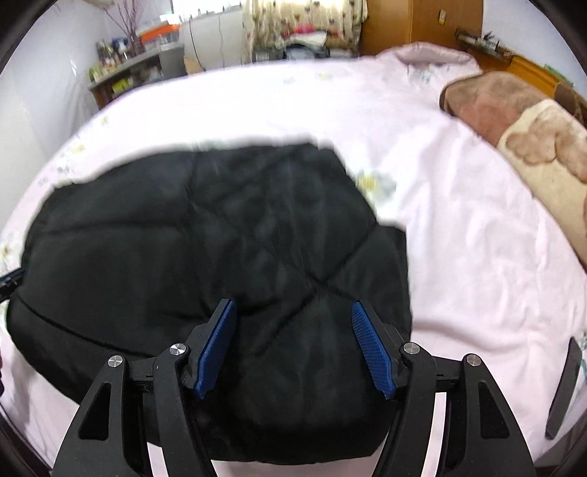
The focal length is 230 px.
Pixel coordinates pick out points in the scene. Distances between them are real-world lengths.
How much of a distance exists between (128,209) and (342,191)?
0.168 m

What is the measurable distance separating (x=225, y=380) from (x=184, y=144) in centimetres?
41.7

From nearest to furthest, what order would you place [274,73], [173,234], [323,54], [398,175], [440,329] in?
[173,234] → [440,329] → [398,175] → [274,73] → [323,54]

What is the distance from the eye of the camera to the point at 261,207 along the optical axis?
15.9 cm

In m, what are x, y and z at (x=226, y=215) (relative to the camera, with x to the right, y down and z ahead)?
(-0.046, -0.016, 0.152)

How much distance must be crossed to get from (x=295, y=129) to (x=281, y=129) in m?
0.026

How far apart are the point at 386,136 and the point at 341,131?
3.22 inches

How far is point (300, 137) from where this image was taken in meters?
0.350

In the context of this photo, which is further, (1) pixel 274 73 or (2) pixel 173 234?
(1) pixel 274 73

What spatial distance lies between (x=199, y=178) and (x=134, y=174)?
0.071m

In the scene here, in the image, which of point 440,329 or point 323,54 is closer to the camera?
point 440,329

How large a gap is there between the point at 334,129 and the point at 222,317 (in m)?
0.368

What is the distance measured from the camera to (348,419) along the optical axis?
88 mm

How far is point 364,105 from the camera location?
1.441ft

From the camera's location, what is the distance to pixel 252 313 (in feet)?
0.399

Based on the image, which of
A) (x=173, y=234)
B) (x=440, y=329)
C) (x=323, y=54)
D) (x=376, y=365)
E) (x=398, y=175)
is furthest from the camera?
(x=323, y=54)

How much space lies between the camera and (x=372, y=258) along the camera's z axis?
0.479ft

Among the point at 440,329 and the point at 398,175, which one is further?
the point at 398,175

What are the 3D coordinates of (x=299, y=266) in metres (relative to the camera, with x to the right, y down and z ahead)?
(0.004, 0.017, 0.139)

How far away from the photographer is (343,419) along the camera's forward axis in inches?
3.45

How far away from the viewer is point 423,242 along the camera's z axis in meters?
0.212

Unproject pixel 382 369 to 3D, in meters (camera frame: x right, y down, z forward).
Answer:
(0.032, 0.047, 0.068)

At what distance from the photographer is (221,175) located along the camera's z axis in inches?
6.70
